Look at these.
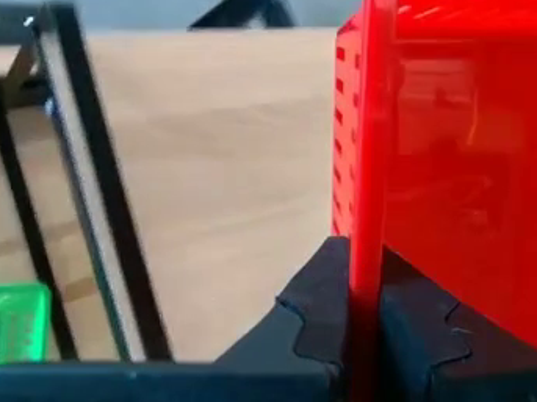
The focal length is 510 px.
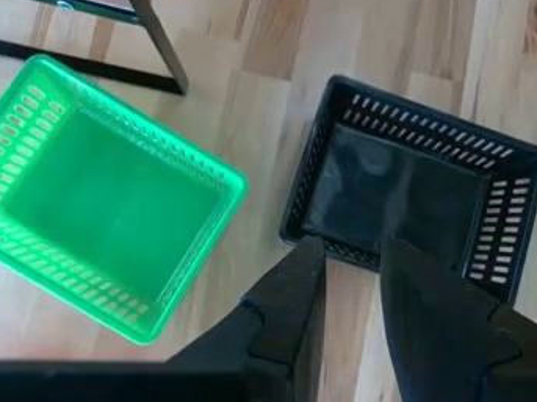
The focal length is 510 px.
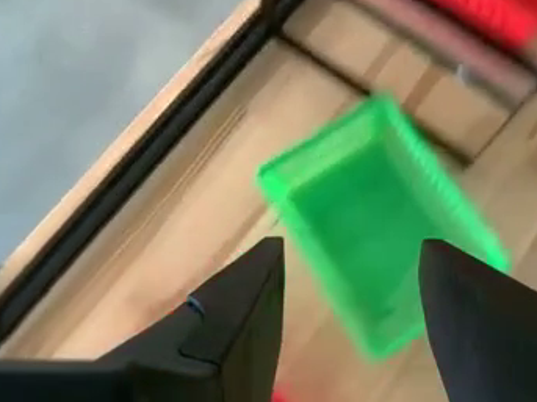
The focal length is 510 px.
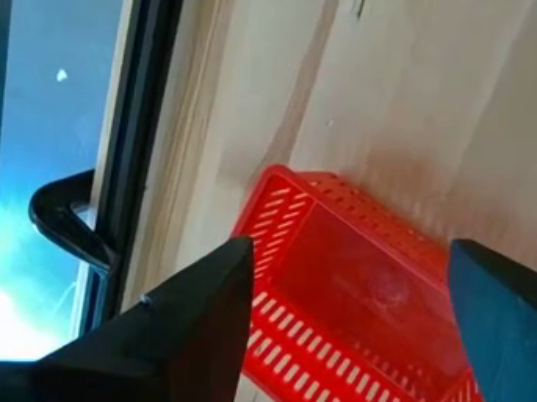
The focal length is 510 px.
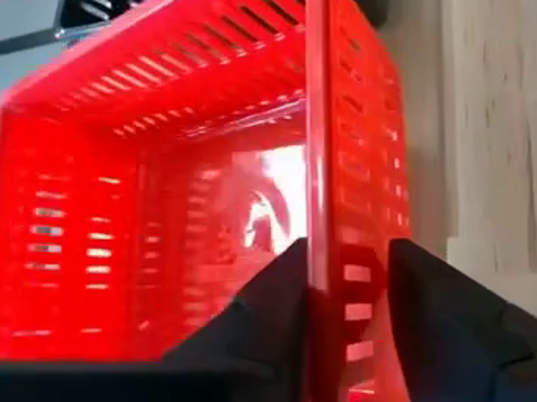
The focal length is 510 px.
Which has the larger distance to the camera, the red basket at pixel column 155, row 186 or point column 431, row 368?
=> red basket at pixel column 155, row 186
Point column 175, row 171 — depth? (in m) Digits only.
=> 0.238
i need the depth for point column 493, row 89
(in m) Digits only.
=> 0.323
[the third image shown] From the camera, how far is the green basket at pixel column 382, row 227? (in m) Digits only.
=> 0.394
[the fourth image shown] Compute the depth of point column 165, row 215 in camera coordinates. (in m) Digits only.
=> 0.353
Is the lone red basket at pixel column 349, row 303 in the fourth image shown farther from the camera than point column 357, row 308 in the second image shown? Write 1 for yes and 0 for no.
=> 0
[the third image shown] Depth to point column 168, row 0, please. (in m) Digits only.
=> 1.404
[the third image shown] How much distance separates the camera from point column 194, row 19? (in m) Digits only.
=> 1.378
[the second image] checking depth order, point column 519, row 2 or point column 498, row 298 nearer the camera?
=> point column 498, row 298
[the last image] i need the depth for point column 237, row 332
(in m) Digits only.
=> 0.067
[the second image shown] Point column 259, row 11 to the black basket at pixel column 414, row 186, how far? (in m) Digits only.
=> 0.176
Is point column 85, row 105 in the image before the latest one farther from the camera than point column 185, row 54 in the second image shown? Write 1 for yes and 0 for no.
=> 1
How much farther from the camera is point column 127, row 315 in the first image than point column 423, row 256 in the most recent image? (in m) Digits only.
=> 0.131
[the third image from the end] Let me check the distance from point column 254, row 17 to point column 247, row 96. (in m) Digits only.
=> 0.068
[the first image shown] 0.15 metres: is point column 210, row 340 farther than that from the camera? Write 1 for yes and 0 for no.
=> 1
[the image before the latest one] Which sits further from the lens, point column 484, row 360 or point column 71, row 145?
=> point column 71, row 145
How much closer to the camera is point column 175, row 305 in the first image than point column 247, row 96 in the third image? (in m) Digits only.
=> 0.176
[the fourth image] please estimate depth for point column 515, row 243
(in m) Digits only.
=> 0.243
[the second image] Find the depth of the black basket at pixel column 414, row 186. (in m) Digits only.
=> 0.370
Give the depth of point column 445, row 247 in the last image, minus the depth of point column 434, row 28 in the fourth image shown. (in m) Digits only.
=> 0.088
